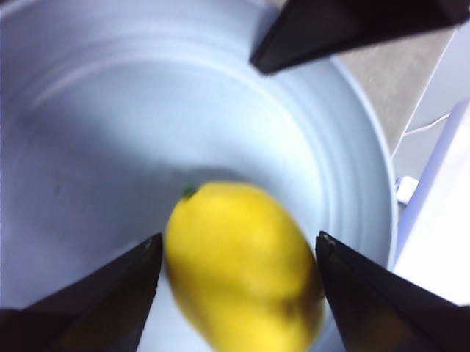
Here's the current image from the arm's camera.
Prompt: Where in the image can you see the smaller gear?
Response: I can't tell, because I don't see any smaller gear.

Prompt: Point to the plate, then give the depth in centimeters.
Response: (110, 110), 16.9 centimeters

